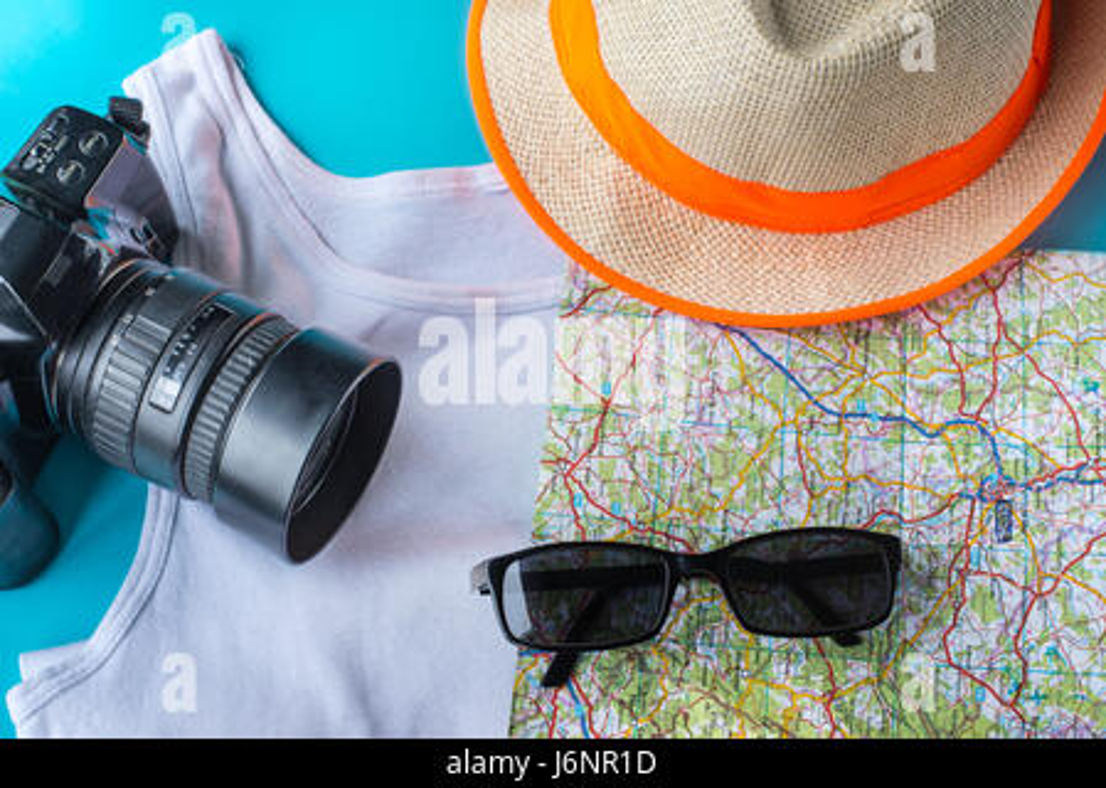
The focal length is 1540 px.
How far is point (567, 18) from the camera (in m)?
0.483
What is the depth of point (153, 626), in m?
0.523
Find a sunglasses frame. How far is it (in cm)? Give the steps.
Pixel: (683, 572)
Opposite edges: (476, 592), (900, 567)
Apparent size = √((900 − 476)² + (592 − 567)²) = 425 px
Real size ≈ 14.1 cm
Distance = focal length × real size / apparent size = 1540 × 14.1 / 425 = 51.1 cm
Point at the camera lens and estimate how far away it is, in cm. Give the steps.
Pixel: (225, 402)
Opposite edges: (72, 333), (373, 471)
Apparent size = √((373 − 72)² + (471 − 333)²) = 331 px
Real size ≈ 10.3 cm
Distance = focal length × real size / apparent size = 1540 × 10.3 / 331 = 47.9 cm
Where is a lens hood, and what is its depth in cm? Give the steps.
Pixel: (306, 442)
Opposite edges: (257, 538), (353, 345)
Apparent size = √((353 − 257)² + (538 − 345)²) = 216 px
Real size ≈ 6.6 cm
Distance = focal length × real size / apparent size = 1540 × 6.6 / 216 = 47.1 cm
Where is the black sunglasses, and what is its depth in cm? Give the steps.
Pixel: (651, 577)
Opposite edges: (479, 592), (897, 577)
Apparent size = √((897 − 479)² + (592 − 577)²) = 418 px
Real size ≈ 14.0 cm
Distance = focal length × real size / apparent size = 1540 × 14.0 / 418 = 51.6 cm
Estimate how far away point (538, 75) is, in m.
0.505
